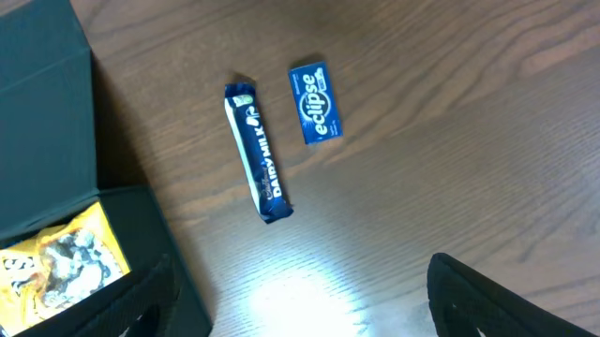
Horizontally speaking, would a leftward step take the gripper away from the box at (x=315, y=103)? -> Yes
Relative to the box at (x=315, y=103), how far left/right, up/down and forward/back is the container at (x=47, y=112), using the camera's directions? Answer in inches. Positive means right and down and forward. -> (-11.0, +0.3, +0.4)
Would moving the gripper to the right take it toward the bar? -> No
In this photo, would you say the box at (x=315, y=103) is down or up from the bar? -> up
